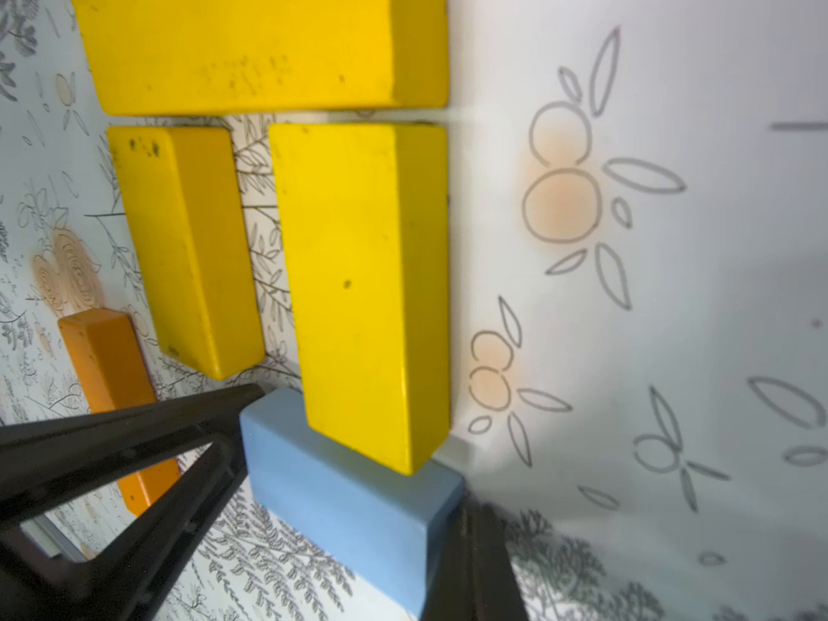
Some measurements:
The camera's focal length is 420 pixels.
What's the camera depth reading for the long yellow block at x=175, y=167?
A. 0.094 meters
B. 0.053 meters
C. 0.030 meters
A.
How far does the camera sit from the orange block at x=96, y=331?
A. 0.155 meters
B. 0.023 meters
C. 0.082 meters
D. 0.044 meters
A.
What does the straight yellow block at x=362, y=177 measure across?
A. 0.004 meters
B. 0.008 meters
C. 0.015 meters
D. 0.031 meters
D.
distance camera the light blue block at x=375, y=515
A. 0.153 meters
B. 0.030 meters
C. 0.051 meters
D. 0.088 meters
D.
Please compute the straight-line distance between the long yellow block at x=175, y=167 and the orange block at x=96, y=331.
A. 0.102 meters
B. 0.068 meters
A.
